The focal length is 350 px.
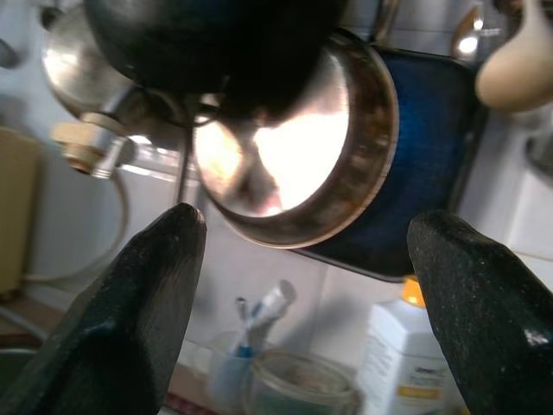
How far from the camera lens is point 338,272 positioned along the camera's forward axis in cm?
45.6

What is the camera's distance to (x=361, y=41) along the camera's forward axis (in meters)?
0.389

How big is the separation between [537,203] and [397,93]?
7.99 inches

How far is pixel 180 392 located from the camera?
457 millimetres

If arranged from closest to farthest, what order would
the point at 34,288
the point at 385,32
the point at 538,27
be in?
the point at 538,27 → the point at 385,32 → the point at 34,288

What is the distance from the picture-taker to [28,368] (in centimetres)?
5.2

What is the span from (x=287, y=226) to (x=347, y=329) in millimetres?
167

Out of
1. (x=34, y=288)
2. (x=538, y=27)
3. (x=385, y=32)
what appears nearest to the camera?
(x=538, y=27)

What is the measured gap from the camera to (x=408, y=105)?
1.231 ft

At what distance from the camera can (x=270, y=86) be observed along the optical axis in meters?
0.383

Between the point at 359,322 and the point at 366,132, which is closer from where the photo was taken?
the point at 366,132

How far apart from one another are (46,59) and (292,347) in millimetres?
493

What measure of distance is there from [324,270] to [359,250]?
7.5 centimetres

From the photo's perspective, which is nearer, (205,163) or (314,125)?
(314,125)

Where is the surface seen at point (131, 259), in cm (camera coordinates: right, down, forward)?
(-2.8, 1.1, 6.8)

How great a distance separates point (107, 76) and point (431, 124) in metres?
0.384

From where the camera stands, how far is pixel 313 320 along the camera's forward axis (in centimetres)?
46.4

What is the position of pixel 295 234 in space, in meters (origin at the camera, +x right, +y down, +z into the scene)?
(0.023, 0.039, 0.409)

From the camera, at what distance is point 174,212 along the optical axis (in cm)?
9.0

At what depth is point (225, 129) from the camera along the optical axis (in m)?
0.427

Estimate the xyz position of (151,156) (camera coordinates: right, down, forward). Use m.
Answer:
(-0.195, -0.070, 0.545)

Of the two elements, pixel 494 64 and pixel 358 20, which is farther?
pixel 358 20

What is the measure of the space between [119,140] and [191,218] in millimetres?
264
